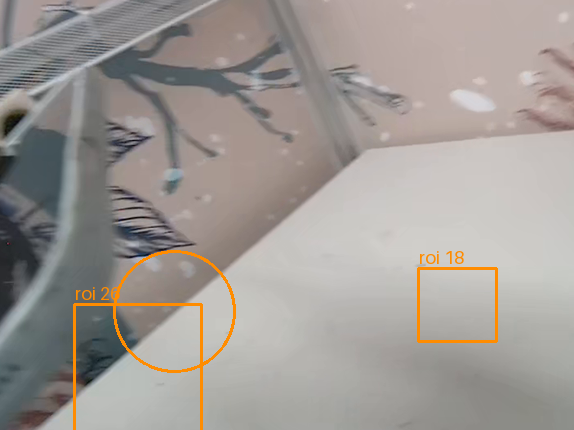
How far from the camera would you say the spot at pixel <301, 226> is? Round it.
79 centimetres, roughly.
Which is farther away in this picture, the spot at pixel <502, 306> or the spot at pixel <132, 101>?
The spot at pixel <132, 101> lies farther out.
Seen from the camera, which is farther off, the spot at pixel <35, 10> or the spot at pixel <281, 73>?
The spot at pixel <281, 73>, by depth.
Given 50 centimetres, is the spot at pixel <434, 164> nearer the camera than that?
No
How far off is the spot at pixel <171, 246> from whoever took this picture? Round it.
It's 82 centimetres away.
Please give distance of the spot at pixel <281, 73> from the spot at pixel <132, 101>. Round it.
My estimate is 26 centimetres.
